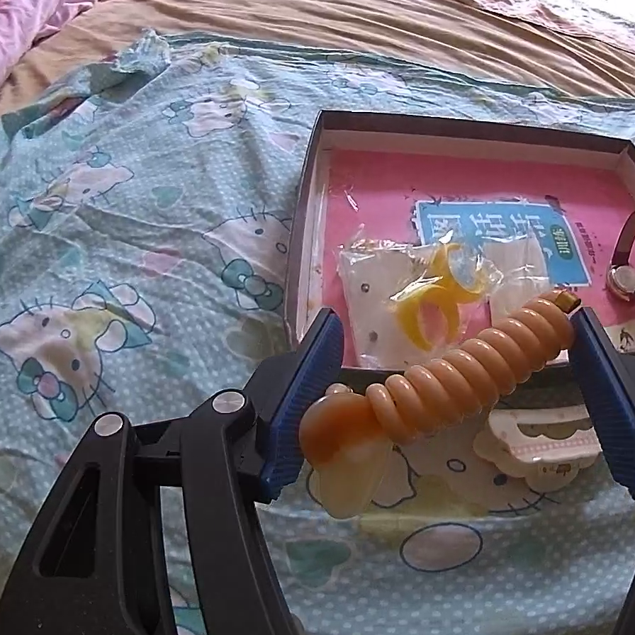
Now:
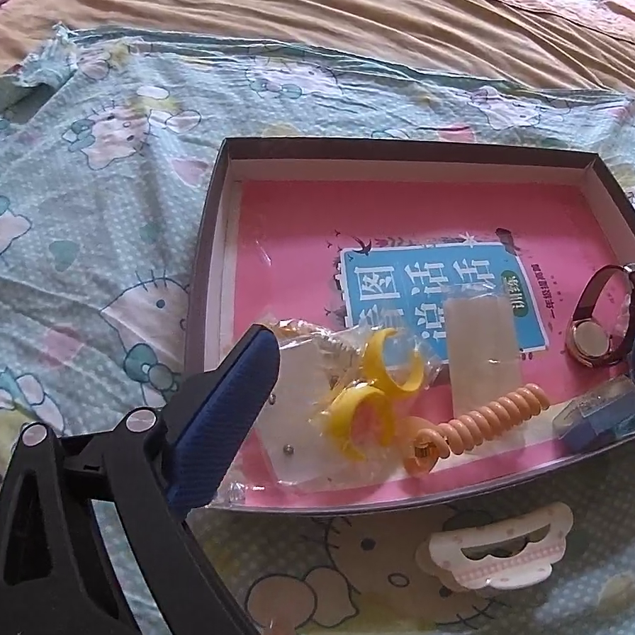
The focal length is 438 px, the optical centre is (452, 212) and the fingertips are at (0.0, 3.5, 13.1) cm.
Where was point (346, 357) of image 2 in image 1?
[423, 263]
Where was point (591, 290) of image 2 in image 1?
[625, 237]
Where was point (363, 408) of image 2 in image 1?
[434, 303]
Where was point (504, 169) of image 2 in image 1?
[552, 150]
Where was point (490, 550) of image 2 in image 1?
[543, 429]
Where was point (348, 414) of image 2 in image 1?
[421, 306]
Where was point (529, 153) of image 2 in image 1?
[574, 137]
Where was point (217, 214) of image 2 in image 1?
[312, 169]
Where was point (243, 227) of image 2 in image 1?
[332, 181]
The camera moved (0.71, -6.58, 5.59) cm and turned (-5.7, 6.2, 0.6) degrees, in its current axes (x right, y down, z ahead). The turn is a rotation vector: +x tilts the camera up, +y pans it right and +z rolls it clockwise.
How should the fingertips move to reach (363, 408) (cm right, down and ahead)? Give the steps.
In image 1: (434, 303)
Lens distortion: too large to triangulate
Estimated depth ≈ 18.5 cm
Right of the camera ≈ -4.1 cm
Down from the camera ≈ 9.1 cm
From the fingertips = (right, down, depth) − fingertips = (-4.1, 9.1, 18.5) − (0.0, 3.5, 13.1) = (-4.1, 5.6, 5.4) cm
Between the fingers? no
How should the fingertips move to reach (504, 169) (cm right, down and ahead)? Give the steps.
In image 1: (552, 150)
Lens distortion: small
Corrected for the turn = (552, 150) rotated by (5.7, -6.2, -0.6) degrees = (504, 106)
Disparity in y = 106 − 169 = -63 px
Pixels from centre = 106 − 212 = -106 px
Depth = (focal length × move down − pixels from centre × move ahead) / disparity = (438 × (-6.58) − (-106) × 5.59) / (-63) = (-2882.04 − (-592.54)) / (-63) = -2289.5 / (-63) = 36.3 cm
Right of the camera = (x − centre x) × depth / focal length = (504 − 452) × 36.3 / 438 = 4.3 cm
Down from the camera = (y − centre y) × depth / focal length = (169 − 212) × 36.3 / 438 = -3.6 cm
From the fingertips = (right, down, depth) − fingertips = (4.3, -3.6, 36.3) − (0.0, 3.5, 13.1) = (4.3, -7.1, 23.2) cm
Between the fingers? no
